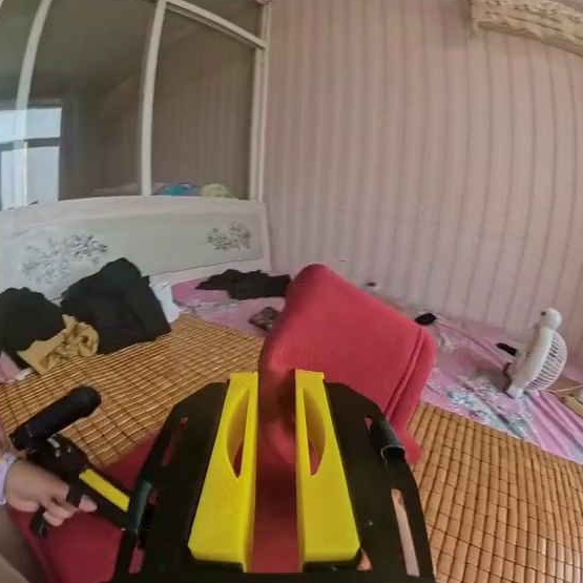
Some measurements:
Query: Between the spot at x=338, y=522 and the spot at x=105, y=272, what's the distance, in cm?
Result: 109.8 centimeters
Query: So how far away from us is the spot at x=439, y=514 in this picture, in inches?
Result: 13.9 inches
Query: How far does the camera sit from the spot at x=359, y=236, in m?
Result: 1.881 meters
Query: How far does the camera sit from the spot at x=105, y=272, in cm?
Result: 92.1 centimeters
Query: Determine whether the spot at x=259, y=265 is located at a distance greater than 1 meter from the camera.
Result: yes
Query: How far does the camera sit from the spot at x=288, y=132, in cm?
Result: 199.8 centimeters
